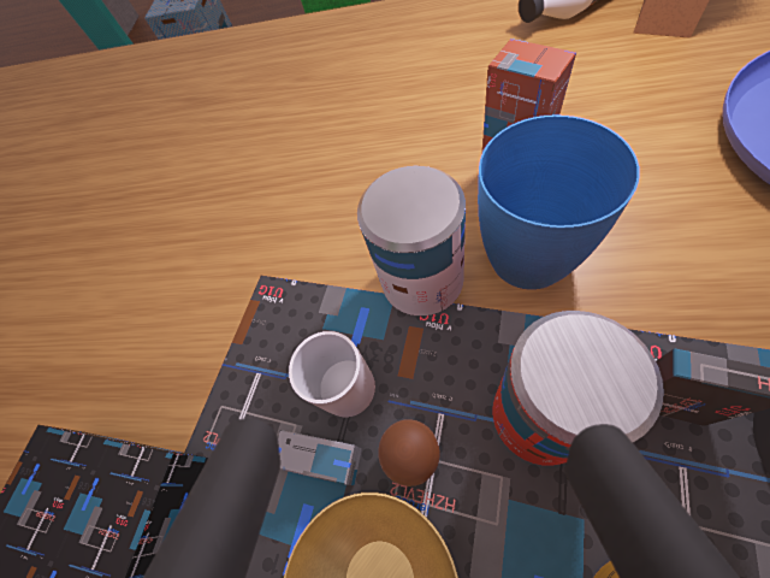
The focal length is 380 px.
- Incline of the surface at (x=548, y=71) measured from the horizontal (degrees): 0
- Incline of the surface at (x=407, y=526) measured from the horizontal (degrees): 41
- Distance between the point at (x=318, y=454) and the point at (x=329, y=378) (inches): 2.5
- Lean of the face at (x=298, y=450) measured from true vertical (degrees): 90
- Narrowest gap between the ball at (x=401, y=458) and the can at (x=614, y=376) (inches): 1.7
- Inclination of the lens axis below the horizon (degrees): 61
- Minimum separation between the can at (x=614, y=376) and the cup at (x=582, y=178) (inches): 2.3
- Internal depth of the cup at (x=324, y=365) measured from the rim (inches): 2.3
